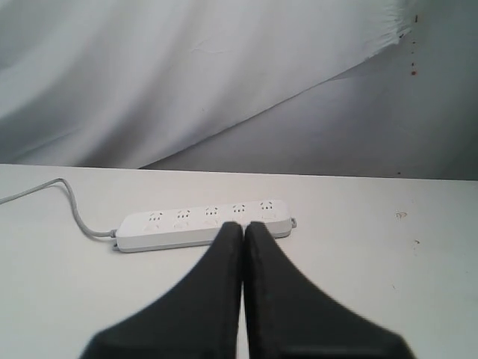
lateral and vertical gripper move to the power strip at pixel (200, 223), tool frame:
5.2 cm left / 18.8 cm down.
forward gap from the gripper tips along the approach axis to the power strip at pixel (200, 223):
36.2 cm.
